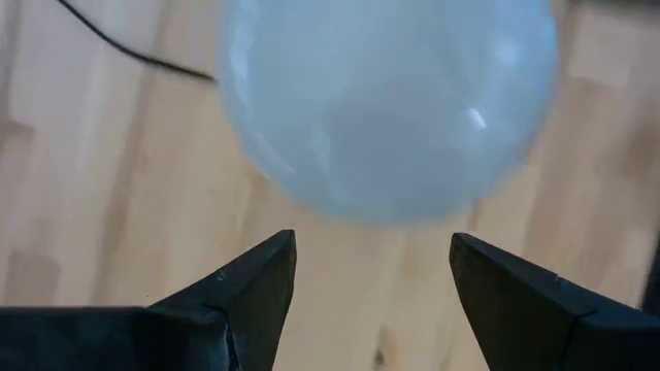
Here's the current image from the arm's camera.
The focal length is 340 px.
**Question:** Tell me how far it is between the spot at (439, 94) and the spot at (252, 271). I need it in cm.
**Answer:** 23.5 centimetres.

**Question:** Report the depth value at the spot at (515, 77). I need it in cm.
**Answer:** 26.4 centimetres.

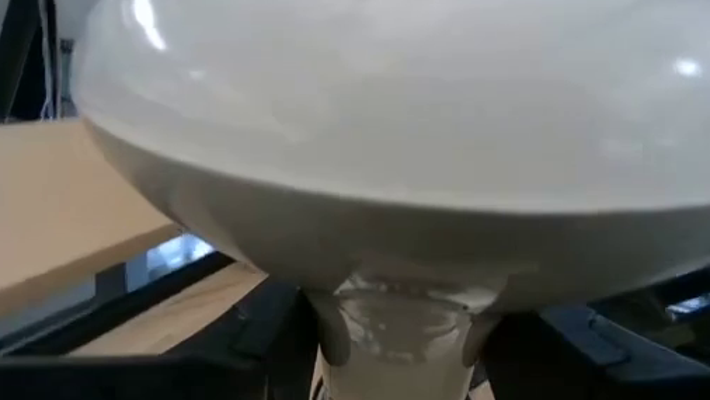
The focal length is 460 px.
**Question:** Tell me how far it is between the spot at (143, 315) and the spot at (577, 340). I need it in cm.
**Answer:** 54.5 centimetres.

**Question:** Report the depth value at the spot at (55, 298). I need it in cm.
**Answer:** 47.2 centimetres.

